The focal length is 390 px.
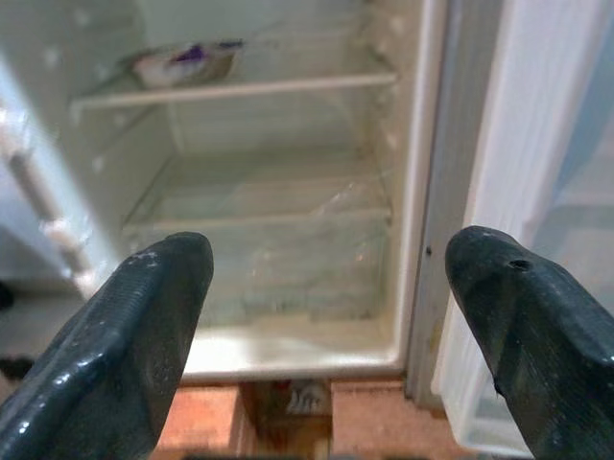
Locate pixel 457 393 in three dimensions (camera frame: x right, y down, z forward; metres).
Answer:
(0.162, 0.182, 0.432)

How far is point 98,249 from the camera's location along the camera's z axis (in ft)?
1.623

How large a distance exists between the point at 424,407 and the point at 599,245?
38.5 centimetres

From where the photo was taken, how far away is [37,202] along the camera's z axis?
43.2 cm

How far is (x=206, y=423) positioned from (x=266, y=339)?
0.490 ft

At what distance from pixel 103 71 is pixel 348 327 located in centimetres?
52.0

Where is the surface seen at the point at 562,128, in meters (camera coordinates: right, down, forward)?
(0.151, -0.060, 0.234)

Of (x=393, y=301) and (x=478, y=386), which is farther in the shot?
(x=393, y=301)

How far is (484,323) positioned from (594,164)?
0.747 ft

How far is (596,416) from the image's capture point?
0.057 m

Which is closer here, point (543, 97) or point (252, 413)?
point (543, 97)

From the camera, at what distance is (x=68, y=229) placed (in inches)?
17.91

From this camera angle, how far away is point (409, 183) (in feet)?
1.355

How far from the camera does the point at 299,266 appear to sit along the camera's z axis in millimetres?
601

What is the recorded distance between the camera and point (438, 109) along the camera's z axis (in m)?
0.334

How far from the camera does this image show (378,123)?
587 millimetres

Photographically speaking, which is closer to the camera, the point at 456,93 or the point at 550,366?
the point at 550,366

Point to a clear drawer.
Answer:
[269,249]
